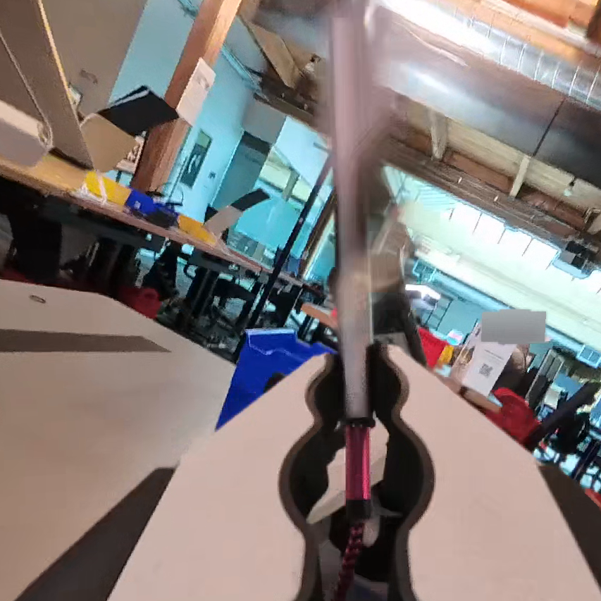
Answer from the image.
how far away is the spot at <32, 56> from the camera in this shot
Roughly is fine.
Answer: Its depth is about 42 centimetres.
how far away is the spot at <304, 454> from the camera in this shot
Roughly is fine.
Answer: Its depth is about 10 centimetres.
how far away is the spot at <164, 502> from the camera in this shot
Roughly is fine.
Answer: Its depth is about 9 centimetres.
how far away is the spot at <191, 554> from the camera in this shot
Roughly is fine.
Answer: Its depth is about 7 centimetres.
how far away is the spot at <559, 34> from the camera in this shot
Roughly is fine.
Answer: Its depth is about 389 centimetres.
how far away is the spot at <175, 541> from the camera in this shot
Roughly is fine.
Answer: Its depth is about 8 centimetres.
